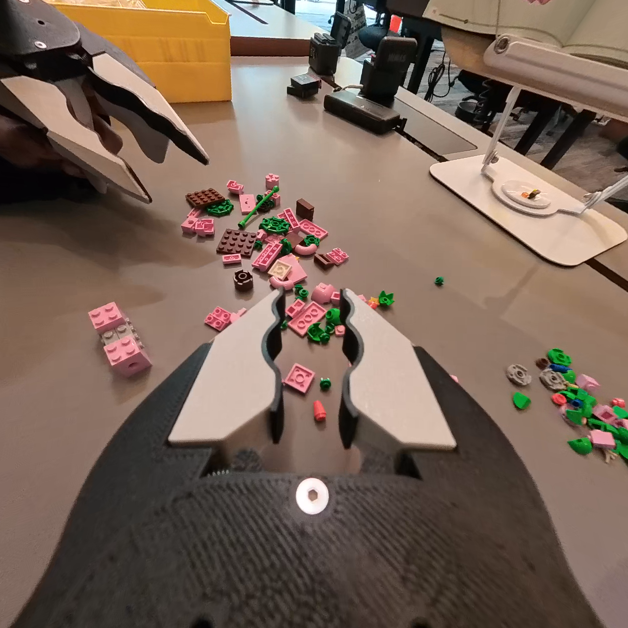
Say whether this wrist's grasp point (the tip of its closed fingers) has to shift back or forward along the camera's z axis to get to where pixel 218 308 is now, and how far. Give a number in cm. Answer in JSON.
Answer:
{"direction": "forward", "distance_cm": 5.5}

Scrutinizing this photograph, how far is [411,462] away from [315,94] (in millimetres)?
660

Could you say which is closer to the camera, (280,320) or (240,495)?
(240,495)

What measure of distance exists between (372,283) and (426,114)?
1.625ft

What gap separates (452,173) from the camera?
383 mm

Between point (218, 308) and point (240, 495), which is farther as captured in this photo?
point (218, 308)

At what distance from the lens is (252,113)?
1.435 ft

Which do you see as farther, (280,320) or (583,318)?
(583,318)

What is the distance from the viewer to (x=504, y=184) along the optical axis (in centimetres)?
36.2

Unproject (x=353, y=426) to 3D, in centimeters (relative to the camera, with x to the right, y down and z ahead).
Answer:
(1.1, 3.1, 7.4)

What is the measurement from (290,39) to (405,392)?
2.991ft

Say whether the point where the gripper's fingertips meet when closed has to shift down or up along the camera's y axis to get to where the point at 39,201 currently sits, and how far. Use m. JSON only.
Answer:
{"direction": "up", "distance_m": 0.097}

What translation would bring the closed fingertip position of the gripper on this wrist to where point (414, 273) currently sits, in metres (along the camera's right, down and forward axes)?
(0.099, -0.025, 0.106)

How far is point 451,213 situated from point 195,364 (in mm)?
351

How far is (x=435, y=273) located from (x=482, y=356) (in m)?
0.092

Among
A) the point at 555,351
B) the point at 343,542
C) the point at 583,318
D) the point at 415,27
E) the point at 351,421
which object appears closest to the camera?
the point at 343,542

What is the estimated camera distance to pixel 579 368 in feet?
0.704

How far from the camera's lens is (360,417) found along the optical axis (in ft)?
0.228

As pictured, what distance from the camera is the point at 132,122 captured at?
0.736ft

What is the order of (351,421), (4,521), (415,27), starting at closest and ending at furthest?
(351,421)
(4,521)
(415,27)

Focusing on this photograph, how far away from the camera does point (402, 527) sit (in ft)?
0.150

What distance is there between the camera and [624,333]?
24.2 cm

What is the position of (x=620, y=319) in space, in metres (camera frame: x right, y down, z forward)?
(0.292, 0.005, 0.251)

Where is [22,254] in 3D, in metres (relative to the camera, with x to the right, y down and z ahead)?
(-0.245, -0.050, 0.221)

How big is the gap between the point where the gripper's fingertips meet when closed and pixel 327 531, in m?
0.119

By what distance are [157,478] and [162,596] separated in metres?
0.021

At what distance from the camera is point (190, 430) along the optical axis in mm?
65
